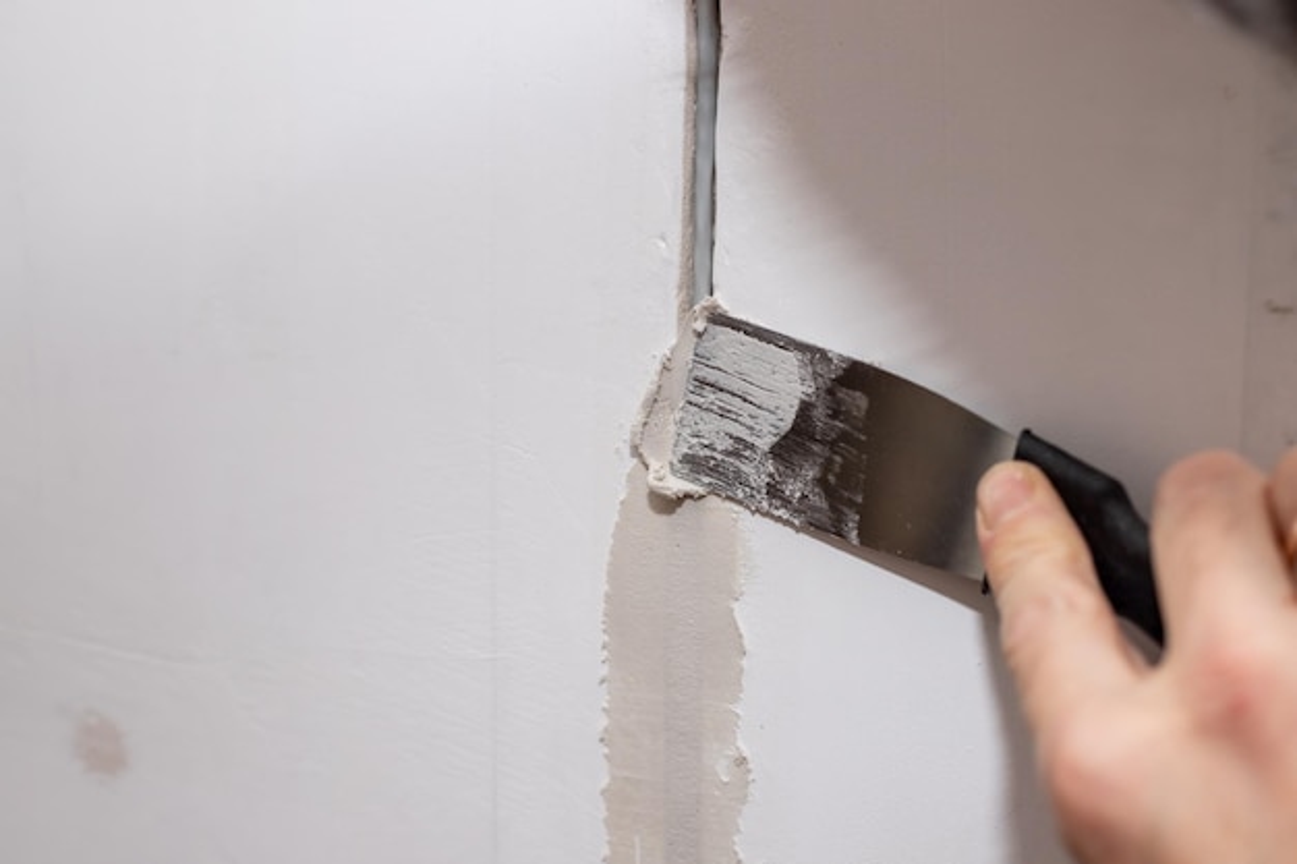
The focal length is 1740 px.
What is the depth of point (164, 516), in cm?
59.6
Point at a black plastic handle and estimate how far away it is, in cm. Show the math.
Position in the image: (1103, 531)
Endpoints: (1028, 429), (1163, 639)
Span in the image = sqrt((1163 - 1028)^2 + (639 - 429)^2) = 250 px
Actual span ≈ 6.1 cm
Distance from the camera = focal length * actual span / span in the image = 1740 * 6.1 / 250 = 42.5 cm
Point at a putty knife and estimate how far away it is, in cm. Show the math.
Position in the image: (873, 458)
Endpoints: (678, 388), (1150, 566)
Span in the image = sqrt((1150 - 678)^2 + (566 - 388)^2) = 504 px
Actual span ≈ 13.5 cm
Distance from the camera = focal length * actual span / span in the image = 1740 * 13.5 / 504 = 46.6 cm
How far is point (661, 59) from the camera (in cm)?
47.3
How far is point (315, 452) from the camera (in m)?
0.554
